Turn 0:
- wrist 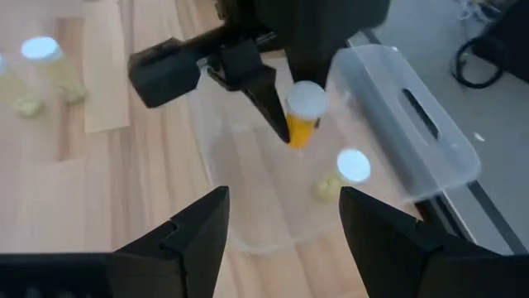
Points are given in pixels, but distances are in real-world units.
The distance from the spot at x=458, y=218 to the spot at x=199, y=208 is 0.250 m.
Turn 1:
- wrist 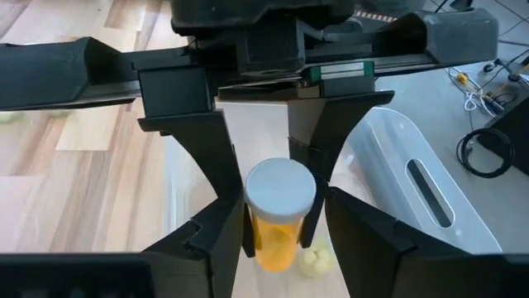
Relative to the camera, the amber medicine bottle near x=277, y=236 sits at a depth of 0.110 m.
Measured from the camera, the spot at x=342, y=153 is 0.298 m away.
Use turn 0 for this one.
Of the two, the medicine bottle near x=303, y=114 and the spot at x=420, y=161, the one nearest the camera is the medicine bottle near x=303, y=114.
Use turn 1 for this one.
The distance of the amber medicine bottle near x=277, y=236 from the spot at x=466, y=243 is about 0.147 m.
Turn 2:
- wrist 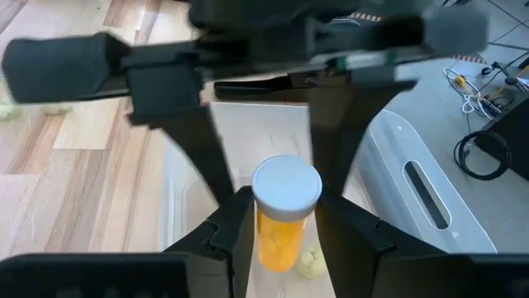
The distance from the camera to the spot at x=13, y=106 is 0.237 m.
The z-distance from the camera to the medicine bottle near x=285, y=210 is 0.095 m.
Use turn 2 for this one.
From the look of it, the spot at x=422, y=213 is 0.211 m from the camera.
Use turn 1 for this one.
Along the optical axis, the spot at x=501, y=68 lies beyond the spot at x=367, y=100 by 2.253 m.
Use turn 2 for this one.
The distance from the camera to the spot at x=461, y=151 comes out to 1.613 m.
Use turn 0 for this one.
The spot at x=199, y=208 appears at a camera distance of 0.082 m.
